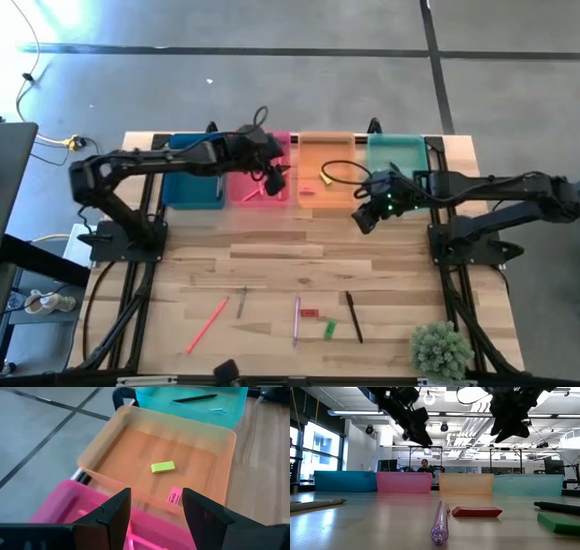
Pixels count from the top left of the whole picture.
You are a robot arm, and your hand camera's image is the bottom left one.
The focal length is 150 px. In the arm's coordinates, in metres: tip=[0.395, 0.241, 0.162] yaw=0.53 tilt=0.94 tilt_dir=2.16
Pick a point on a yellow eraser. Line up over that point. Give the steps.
Yellow eraser: at (162, 467)
Going straight down, the gripper lands at: (160, 536)
Error right in the picture ≈ 0.012 m
Error up in the picture ≈ 0.132 m
Picture right, in the arm's axes = (cos(yaw), sin(yaw)) = (cos(0.53), sin(0.53)) = (0.863, 0.506)
Picture up, in the arm's axes = (-sin(yaw), cos(yaw)) = (-0.506, 0.863)
Move = error right × picture right + error up × picture up = 0.012 × (0.863, 0.506) + 0.132 × (-0.506, 0.863) = (-0.056, 0.120) m
Goal = tip + move = (0.395, 0.241) + (-0.056, 0.120) = (0.339, 0.361) m
Length of the move = √((-0.056)² + 0.120²) = 0.132 m
Lined up before moving (within 0.02 m)? 0.132 ≥ 0.02, so no
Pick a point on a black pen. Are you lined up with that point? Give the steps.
Black pen: at (194, 398)
Going straight down, the gripper lands at: (160, 536)
Error right in the picture ≈ 0.121 m
Error up in the picture ≈ 0.363 m
Picture right, in the arm's axes = (cos(yaw), sin(yaw)) = (cos(0.53), sin(0.53)) = (0.863, 0.506)
Picture up, in the arm's axes = (-sin(yaw), cos(yaw)) = (-0.506, 0.863)
Move = error right × picture right + error up × picture up = 0.121 × (0.863, 0.506) + 0.363 × (-0.506, 0.863) = (-0.079, 0.374) m
Goal = tip + move = (0.395, 0.241) + (-0.079, 0.374) = (0.316, 0.615) m
Length of the move = √((-0.079)² + 0.374²) = 0.382 m
Lined up (within 0.02 m)? 0.382 ≥ 0.02, so no
